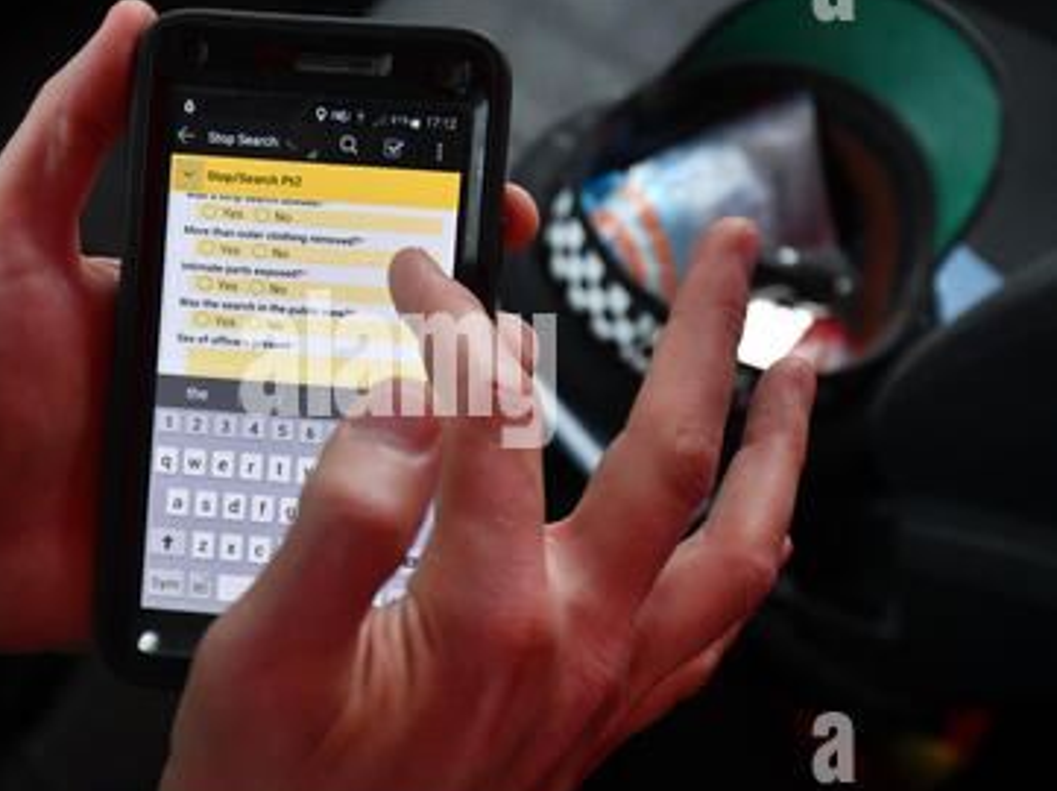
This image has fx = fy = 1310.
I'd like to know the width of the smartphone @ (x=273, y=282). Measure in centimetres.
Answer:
8.2cm
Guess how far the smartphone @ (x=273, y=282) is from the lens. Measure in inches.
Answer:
11.6in
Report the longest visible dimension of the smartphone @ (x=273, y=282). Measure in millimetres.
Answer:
156mm
